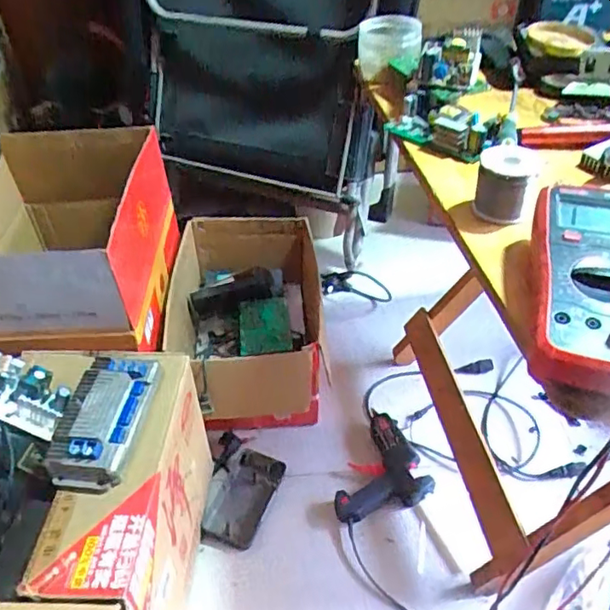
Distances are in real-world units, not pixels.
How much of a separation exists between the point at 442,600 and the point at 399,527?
0.11m

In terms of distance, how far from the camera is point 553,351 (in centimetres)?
36.6

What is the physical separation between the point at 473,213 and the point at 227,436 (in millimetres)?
643

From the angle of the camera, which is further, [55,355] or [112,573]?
[55,355]

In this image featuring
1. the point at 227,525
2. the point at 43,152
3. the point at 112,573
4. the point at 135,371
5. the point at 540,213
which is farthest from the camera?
the point at 43,152

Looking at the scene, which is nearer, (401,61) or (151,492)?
(151,492)

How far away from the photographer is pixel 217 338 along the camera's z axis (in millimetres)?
1136

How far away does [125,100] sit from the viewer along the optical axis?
4.466 feet

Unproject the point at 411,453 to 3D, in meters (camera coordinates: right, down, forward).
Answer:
(0.175, 0.246, 0.958)

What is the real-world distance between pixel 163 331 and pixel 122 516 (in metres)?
0.48

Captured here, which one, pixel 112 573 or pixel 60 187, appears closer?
pixel 112 573

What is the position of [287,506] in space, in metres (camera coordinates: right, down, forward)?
(-0.028, 0.320, 0.918)

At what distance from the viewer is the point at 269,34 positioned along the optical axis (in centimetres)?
105.1

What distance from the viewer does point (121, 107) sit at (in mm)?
1382

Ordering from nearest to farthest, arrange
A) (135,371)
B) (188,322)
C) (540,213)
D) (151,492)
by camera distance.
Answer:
1. (540,213)
2. (151,492)
3. (135,371)
4. (188,322)

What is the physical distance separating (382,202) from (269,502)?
2.155 feet

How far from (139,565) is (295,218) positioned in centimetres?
73.5

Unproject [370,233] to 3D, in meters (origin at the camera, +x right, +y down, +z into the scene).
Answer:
(0.156, -0.173, 1.388)

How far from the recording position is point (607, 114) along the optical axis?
2.065 ft

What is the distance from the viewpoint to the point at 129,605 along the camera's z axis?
0.57 meters

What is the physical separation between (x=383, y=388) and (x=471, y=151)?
56.9 centimetres

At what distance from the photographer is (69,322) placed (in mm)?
814

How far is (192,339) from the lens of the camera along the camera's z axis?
113.1cm
